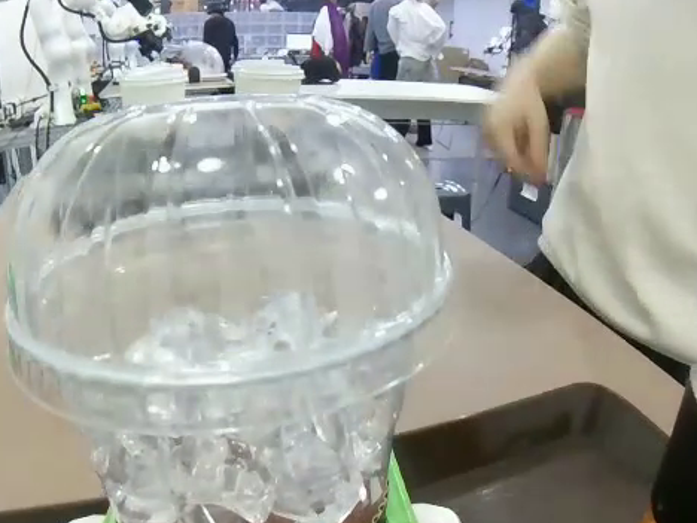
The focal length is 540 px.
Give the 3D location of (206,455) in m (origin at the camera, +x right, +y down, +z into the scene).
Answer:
(-0.024, 0.032, 0.083)

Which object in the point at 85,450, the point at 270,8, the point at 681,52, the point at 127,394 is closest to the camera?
the point at 127,394

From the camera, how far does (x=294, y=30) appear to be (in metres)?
6.04

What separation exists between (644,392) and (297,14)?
641.3 cm

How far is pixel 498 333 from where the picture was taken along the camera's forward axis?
0.43 meters

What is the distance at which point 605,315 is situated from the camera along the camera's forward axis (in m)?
0.53

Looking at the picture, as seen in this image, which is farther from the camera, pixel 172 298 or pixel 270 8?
pixel 270 8

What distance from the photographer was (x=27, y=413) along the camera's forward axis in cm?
30.0

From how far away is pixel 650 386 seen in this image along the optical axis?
363mm

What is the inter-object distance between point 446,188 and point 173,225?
253.6 cm

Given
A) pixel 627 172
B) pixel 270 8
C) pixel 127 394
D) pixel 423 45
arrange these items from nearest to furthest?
pixel 127 394 < pixel 627 172 < pixel 423 45 < pixel 270 8

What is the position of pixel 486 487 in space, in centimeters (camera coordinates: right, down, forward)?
(7.7, 12.2, 26.9)

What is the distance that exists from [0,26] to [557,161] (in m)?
3.08

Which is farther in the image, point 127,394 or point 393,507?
point 393,507

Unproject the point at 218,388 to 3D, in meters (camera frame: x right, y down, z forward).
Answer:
(-0.019, 0.018, 0.075)

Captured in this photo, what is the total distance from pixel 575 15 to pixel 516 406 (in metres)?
0.48

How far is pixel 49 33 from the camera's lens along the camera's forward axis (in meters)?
1.98

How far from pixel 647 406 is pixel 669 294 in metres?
0.18

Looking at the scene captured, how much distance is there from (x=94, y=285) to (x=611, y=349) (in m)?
0.43

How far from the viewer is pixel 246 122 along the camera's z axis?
0.287 ft

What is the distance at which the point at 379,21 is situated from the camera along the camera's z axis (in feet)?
17.25

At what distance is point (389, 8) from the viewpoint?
16.417ft

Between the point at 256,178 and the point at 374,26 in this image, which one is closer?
the point at 256,178
